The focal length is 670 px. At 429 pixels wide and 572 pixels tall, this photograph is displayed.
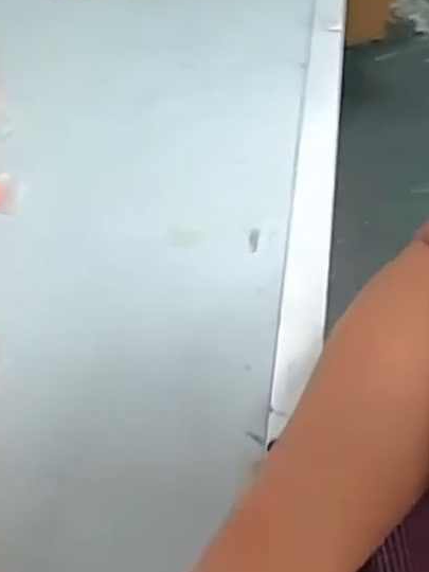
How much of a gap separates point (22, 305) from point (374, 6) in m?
1.781

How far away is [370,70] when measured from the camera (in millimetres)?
1689

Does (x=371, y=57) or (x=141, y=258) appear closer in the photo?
(x=141, y=258)

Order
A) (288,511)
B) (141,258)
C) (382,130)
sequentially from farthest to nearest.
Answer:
(382,130)
(141,258)
(288,511)

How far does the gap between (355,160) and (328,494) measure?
4.686 ft

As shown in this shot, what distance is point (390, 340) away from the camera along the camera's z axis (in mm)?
300

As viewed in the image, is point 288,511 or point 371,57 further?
point 371,57

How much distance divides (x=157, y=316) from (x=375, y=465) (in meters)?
0.154

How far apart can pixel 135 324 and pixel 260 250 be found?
0.090 metres

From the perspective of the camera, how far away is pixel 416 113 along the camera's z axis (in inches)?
63.93

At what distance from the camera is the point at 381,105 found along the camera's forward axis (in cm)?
165.2

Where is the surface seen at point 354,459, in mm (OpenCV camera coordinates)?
(51, 64, 267)

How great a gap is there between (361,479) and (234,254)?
177 mm

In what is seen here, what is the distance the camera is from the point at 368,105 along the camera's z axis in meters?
1.652

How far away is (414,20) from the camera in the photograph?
72.57 inches

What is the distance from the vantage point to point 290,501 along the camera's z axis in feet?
0.825

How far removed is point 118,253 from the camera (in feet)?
1.310

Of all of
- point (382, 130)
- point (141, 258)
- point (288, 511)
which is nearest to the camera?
point (288, 511)

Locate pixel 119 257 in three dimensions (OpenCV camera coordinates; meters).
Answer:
(-0.057, -0.017, 0.398)

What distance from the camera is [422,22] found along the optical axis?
1.856 metres

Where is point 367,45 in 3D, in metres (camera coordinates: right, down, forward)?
(0.397, -0.632, 1.768)

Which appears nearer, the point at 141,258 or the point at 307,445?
the point at 307,445

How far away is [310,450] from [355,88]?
5.034 feet
